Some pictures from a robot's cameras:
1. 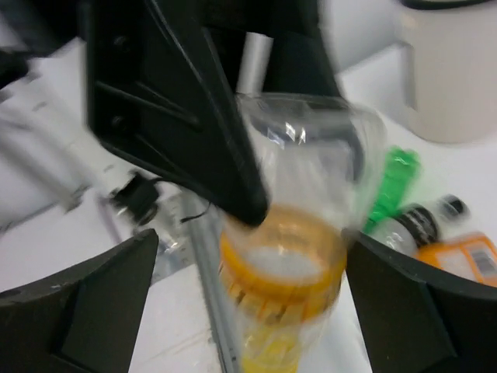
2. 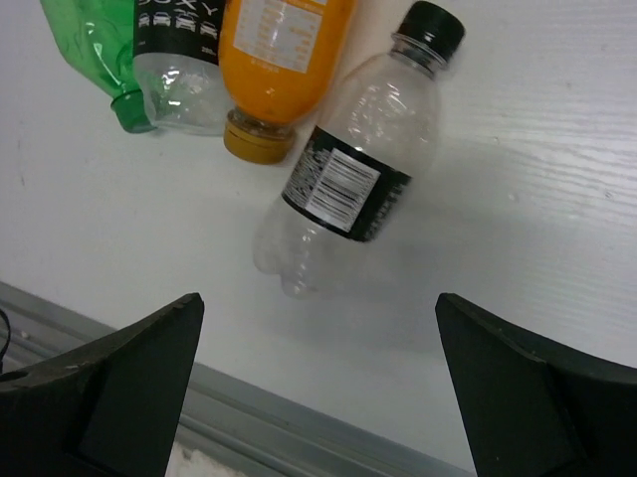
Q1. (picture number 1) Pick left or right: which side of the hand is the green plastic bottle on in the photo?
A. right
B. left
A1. A

